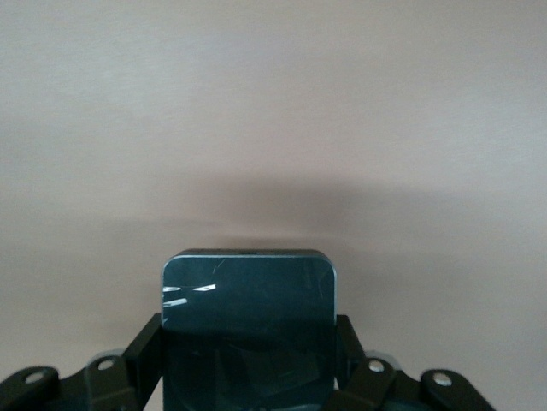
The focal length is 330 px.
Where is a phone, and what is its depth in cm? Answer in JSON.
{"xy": [249, 314], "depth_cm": 13.7}
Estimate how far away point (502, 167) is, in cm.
21.7
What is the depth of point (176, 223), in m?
0.208
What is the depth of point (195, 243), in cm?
21.1
